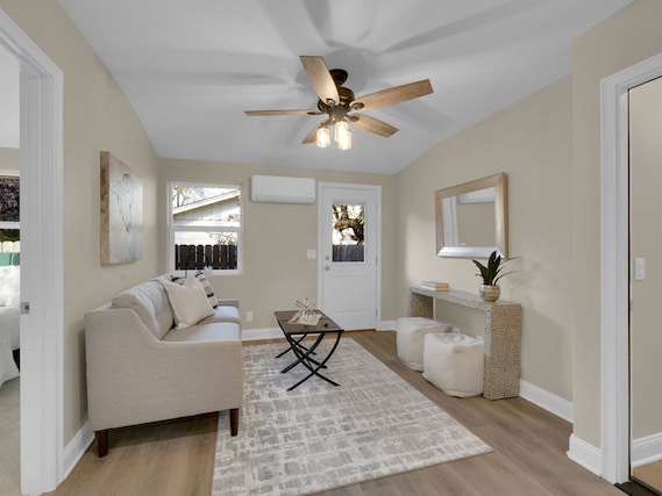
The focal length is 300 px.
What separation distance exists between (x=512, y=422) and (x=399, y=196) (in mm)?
2994

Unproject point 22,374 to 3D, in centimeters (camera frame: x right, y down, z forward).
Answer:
(-147, 60, 137)

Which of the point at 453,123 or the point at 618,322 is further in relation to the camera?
the point at 453,123

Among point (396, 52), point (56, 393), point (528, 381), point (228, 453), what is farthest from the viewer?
point (528, 381)

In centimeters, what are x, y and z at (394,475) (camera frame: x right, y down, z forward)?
(33, 118, 159)

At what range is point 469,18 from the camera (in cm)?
176

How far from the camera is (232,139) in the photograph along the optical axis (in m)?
3.32

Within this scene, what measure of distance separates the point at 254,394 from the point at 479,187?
2.74 m

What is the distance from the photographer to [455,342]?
260cm

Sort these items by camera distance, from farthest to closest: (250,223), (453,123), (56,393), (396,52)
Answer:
(250,223)
(453,123)
(396,52)
(56,393)

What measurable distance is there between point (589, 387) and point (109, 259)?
302cm

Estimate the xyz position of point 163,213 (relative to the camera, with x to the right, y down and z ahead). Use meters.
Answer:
(-2.07, -0.43, 3.63)

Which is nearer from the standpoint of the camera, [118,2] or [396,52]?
[118,2]

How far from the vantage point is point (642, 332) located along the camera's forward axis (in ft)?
5.86

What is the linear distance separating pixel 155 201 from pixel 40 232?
2257 mm

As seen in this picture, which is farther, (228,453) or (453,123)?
(453,123)

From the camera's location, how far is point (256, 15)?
1669 mm

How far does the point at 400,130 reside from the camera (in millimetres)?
3328

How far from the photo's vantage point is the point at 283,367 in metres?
2.96

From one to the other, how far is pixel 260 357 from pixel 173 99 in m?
2.61

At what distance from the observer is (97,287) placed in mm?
1913

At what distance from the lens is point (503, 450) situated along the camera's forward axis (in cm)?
184

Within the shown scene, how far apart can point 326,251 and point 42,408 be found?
10.5 ft
